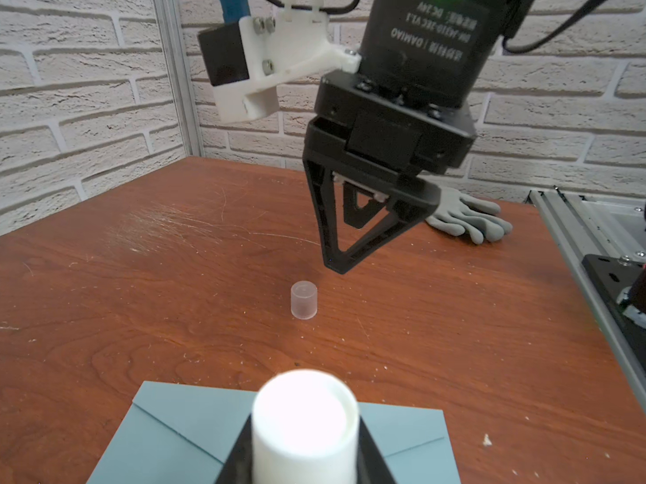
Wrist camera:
I need the actual distance from the spot at pixel (75, 336) to the spot at pixel (126, 133), not the on-screen one. I need it in millimeters. Answer: roughly 468 mm
Figure out whether the spot at pixel (602, 379) or the spot at pixel (318, 107) is nearer the camera. Answer: It looks like the spot at pixel (318, 107) is nearer.
what is distance of the spot at pixel (628, 394) to the camera
I need it in millimeters. Answer: Approximately 241 mm.
Which one is closer up, the spot at pixel (126, 133) or the spot at pixel (424, 397)? Answer: I'd say the spot at pixel (424, 397).
how far away is the spot at pixel (469, 336) from the spot at pixel (628, 394)
I need it in millimeters. Answer: Estimated: 113 mm.
Depth reading at the spot at pixel (469, 336)? I need it in millimeters. Answer: I'd say 279 mm.
